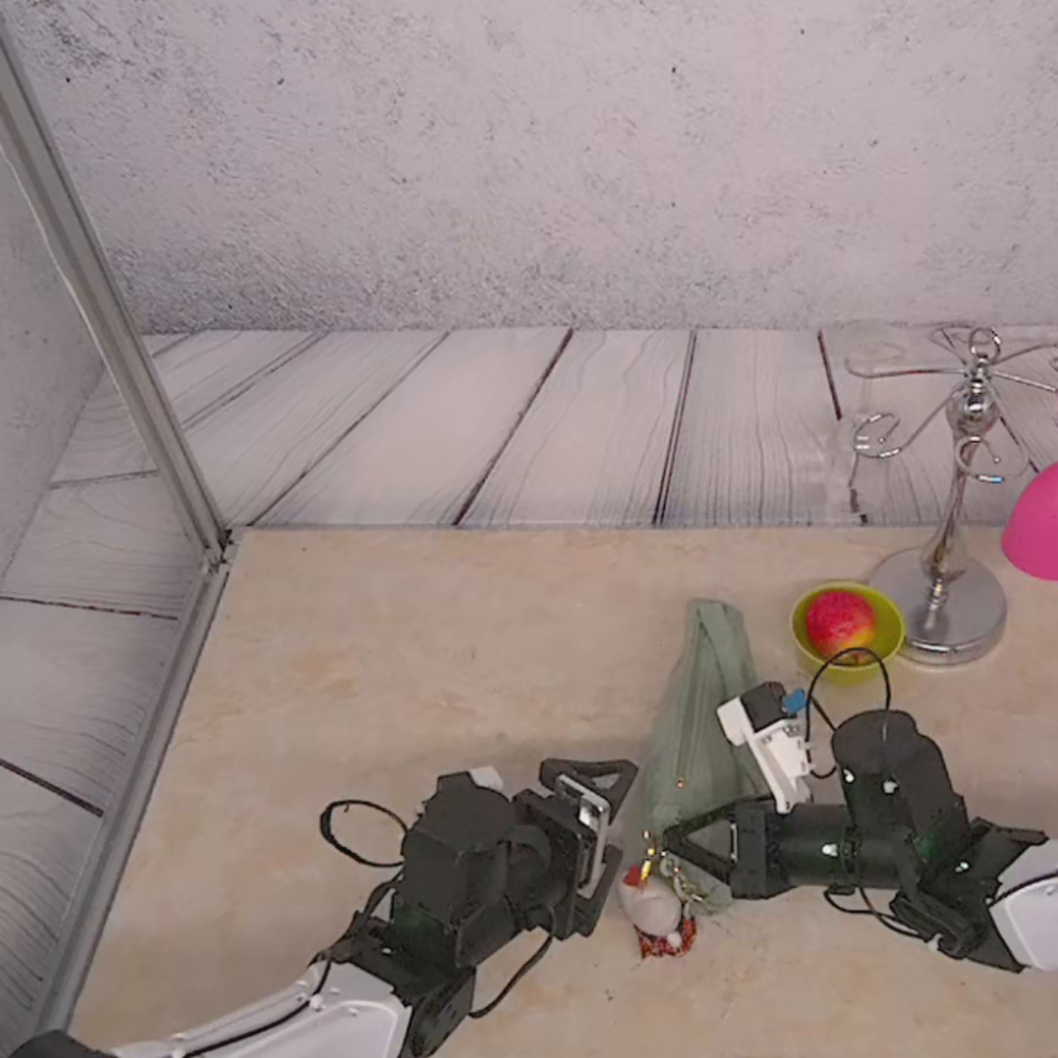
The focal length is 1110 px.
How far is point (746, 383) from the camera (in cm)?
112.5
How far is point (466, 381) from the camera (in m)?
1.124
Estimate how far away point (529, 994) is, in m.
0.898
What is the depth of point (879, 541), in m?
1.235
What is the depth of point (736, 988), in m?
0.901
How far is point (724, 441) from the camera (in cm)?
118.0
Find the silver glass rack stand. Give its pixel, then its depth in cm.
(945, 605), 114.8 cm
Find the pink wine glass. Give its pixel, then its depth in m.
(1052, 528), 0.992 m
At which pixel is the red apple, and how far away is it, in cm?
(843, 627), 106.7 cm
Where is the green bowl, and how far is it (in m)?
(847, 633), 1.066 m
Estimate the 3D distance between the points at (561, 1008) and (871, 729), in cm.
37.3
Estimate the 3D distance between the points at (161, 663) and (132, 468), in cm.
20.9
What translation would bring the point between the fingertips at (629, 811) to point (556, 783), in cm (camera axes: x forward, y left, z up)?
-8.0, 4.9, 3.4
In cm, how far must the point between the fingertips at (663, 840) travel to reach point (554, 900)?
10.1
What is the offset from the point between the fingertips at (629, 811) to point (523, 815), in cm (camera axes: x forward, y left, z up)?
-7.9, 7.2, 1.1
